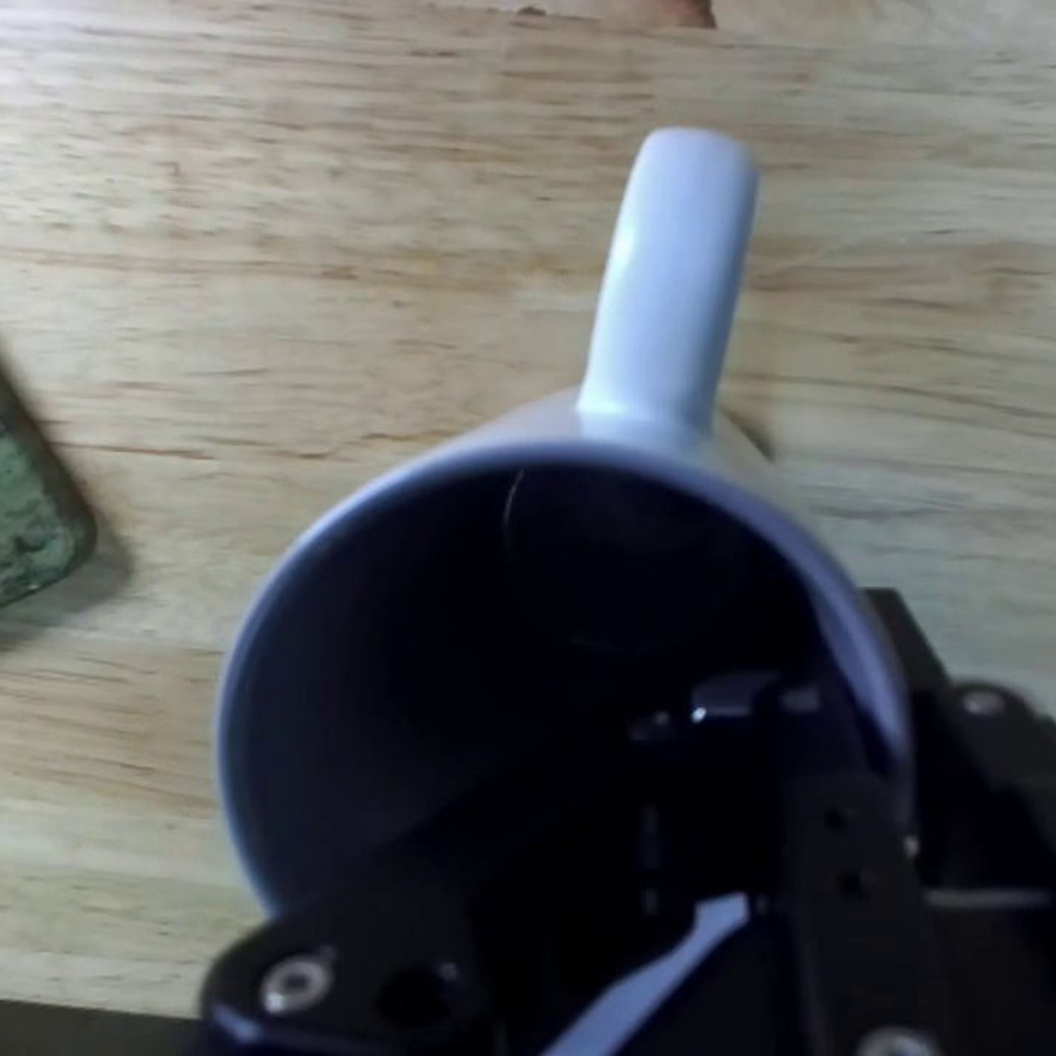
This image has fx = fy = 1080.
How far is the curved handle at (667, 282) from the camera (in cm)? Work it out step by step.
Actual span: about 1.8 cm
Edges: (605, 270), (737, 297)
Span in pixels = sqrt((737 - 605)^2 + (297 - 270)^2) = 135 px
Depth = focal length * actual span / span in pixels = 1080 * 1.8 / 135 = 14.4 cm
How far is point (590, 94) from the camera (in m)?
0.23
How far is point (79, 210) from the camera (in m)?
0.24
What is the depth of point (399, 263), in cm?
23.9
